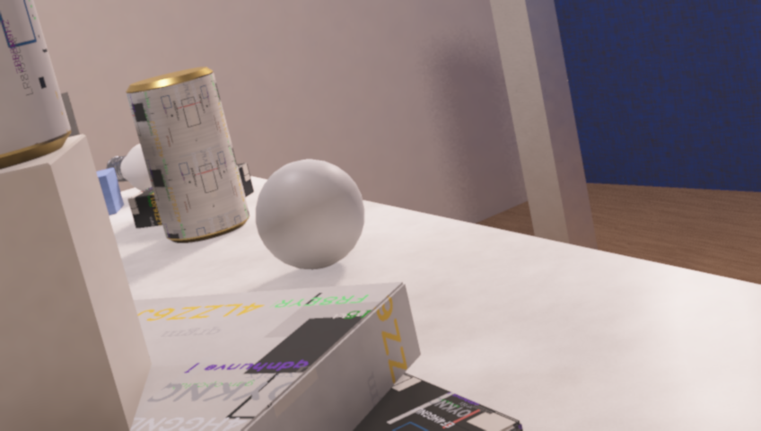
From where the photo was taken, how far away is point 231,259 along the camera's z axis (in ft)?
2.378

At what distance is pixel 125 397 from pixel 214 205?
1.455 ft

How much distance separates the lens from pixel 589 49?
4.269m

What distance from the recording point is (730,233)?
347.0cm

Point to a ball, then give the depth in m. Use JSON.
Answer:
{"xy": [310, 214], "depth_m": 0.616}

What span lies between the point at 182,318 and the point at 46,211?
0.140 metres

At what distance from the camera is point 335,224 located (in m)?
0.621

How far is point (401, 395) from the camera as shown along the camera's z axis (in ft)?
1.356

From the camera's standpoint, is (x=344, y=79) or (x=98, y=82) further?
(x=344, y=79)

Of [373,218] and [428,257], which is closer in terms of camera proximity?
[428,257]

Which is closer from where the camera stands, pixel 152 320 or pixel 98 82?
pixel 152 320

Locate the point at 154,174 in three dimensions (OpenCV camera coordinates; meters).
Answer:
(-0.167, -0.030, 0.790)

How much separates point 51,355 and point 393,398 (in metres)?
0.134

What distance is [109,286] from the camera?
36.7cm

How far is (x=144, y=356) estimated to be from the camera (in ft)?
1.309

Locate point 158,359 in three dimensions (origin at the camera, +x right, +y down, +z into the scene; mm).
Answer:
(-86, 56, 414)

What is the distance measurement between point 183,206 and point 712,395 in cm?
48.8

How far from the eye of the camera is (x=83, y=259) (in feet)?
1.119
